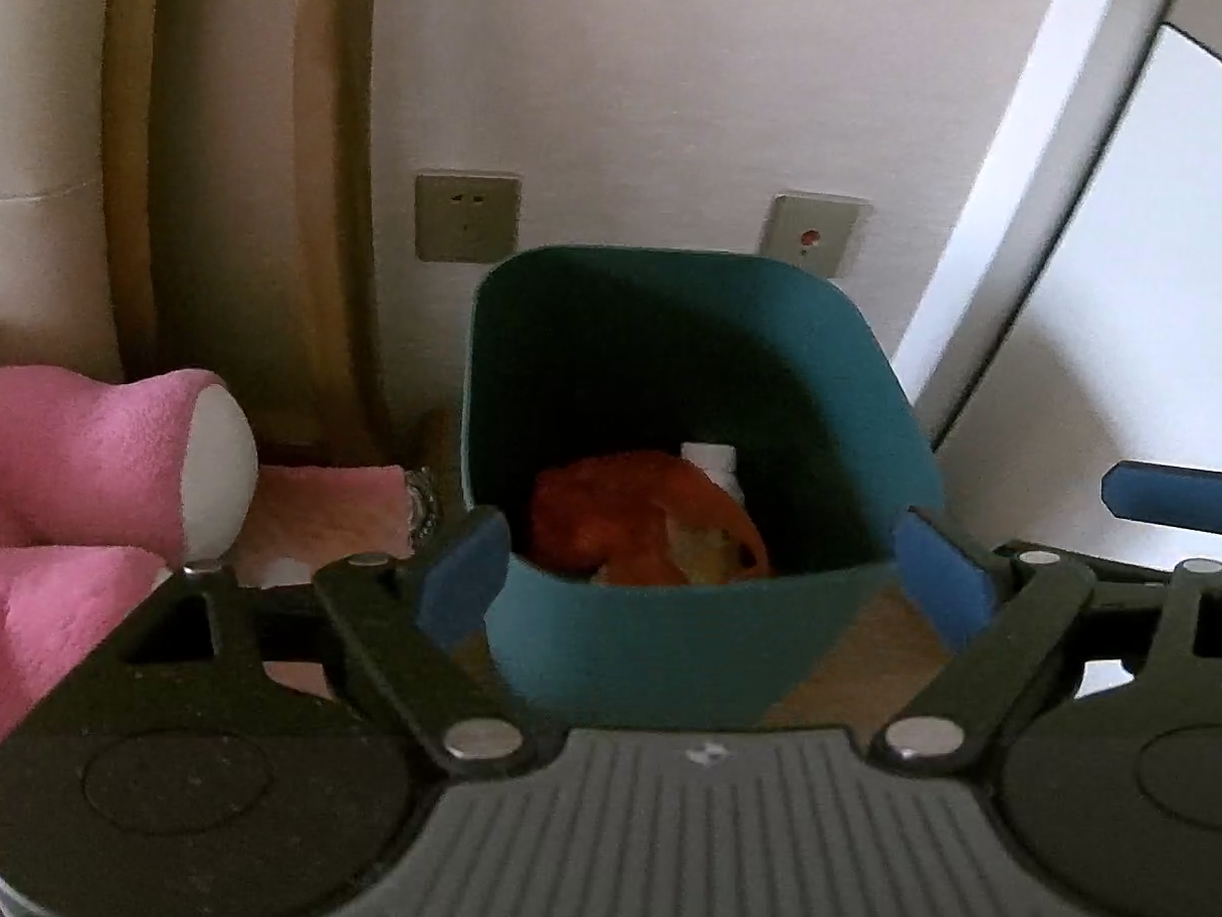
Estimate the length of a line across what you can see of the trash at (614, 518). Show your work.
Real size ≈ 15.3 cm
Edge pixels: (530, 518), (751, 518)
Size in pixels = 751 - 530 = 221 px
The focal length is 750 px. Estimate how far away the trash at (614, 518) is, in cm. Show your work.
Depth = focal length × real size / size in pixels = 750 × 15.3 / 221 = 51.9 cm
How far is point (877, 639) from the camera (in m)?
0.573
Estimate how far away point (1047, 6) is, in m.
0.507
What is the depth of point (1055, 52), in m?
0.508
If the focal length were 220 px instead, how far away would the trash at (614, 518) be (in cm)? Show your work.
Depth = focal length × real size / size in pixels = 220 × 15.3 / 221 = 15.2 cm
